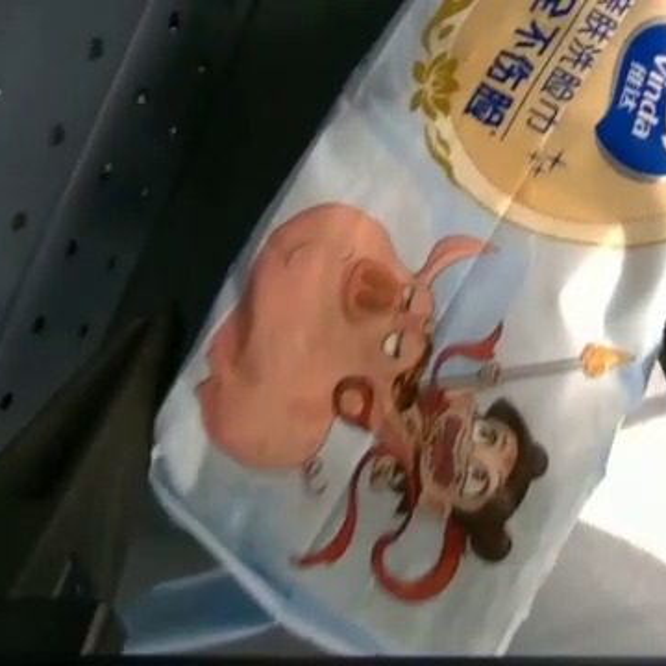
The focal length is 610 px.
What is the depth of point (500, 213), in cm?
10.8
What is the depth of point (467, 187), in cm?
11.0
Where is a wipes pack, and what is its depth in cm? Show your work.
Location: (409, 382)
Opposite edges: (308, 153), (654, 356)
Size in pixels = √((654 − 308)² + (356 − 153)²) = 401 px
Actual size ≈ 7.3 cm
Depth = focal length × actual size / size in pixels = 610 × 7.3 / 401 = 11.1 cm
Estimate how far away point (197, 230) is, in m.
0.232
